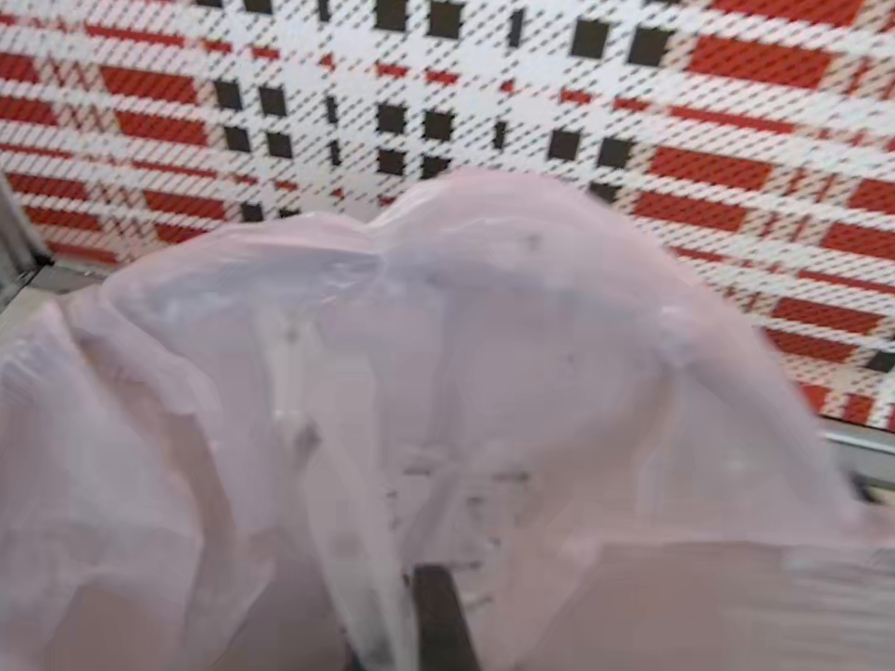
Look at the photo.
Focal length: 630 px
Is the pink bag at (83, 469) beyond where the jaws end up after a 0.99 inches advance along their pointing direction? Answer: Yes
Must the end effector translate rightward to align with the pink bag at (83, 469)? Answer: No
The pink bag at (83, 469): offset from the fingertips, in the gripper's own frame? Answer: Left by 3.0 inches / down by 0.8 inches / forward by 1.8 inches
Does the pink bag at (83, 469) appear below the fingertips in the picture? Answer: No
